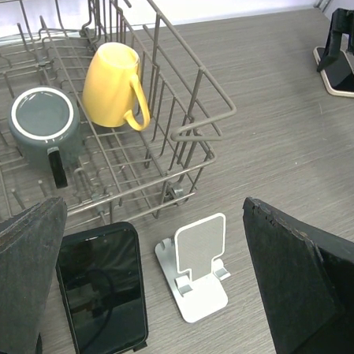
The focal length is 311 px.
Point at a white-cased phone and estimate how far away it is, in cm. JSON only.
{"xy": [341, 74], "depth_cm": 68.6}
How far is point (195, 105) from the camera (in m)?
0.587
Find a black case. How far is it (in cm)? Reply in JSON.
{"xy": [100, 287], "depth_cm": 28.1}
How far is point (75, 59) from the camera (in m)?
0.586
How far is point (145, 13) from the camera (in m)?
0.685
